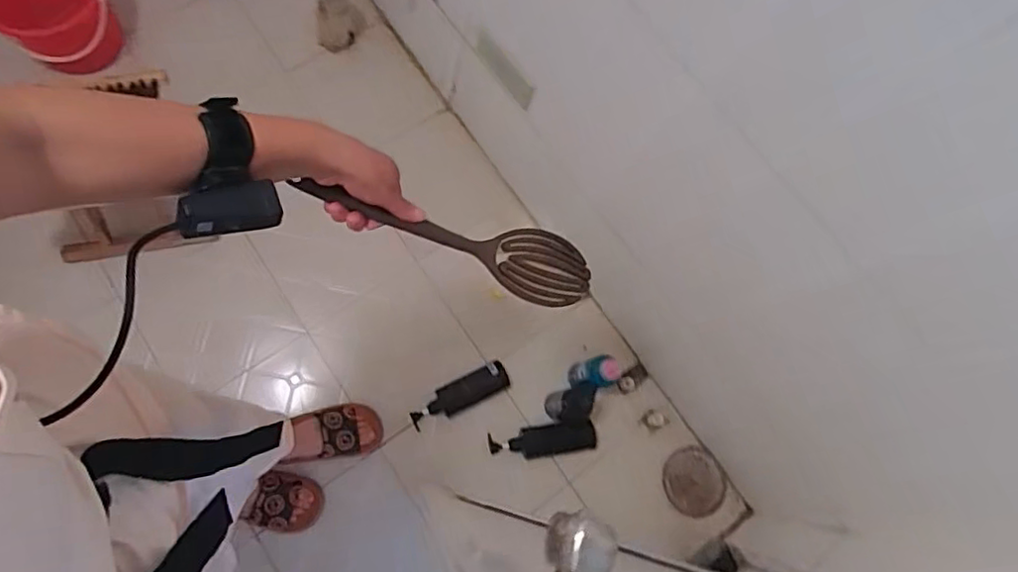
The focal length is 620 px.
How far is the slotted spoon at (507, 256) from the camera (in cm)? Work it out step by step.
Edge pixels: (306, 178), (568, 306)
True size parallel to the image plane ≈ 29.7 cm
Size in pixels = √((568 - 306)² + (306 - 178)²) = 292 px
Distance from the camera = focal length × true size / size in pixels = 620 × 29.7 / 292 = 63.1 cm
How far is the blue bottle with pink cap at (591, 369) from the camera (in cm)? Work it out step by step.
Edge pixels: (567, 372), (622, 372)
True size parallel to the image plane ≈ 11.3 cm
Size in pixels = 622 - 567 = 55 px
Distance from the camera = focal length × true size / size in pixels = 620 × 11.3 / 55 = 127.4 cm
